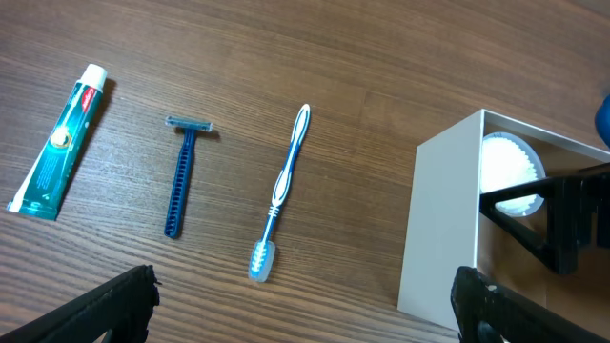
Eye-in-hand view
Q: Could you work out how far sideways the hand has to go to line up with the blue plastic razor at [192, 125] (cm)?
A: 10.8cm left
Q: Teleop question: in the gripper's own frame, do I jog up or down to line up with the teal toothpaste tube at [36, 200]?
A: down
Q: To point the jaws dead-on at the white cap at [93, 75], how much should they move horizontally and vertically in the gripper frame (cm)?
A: 19.6cm left and 2.8cm up
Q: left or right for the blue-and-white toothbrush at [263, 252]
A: left
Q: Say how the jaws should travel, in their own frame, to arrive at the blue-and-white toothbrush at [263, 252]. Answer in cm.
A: 3.7cm left, 11.3cm down and 14.6cm forward
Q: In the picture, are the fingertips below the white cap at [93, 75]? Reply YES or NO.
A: YES
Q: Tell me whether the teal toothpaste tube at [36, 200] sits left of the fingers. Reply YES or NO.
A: YES
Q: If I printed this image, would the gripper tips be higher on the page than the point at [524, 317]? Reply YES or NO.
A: YES
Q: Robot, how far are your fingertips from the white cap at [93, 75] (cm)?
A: 29.8cm
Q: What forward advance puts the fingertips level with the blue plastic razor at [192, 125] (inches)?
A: 8.5in
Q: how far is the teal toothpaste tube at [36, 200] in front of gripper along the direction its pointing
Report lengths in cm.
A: 15.1cm
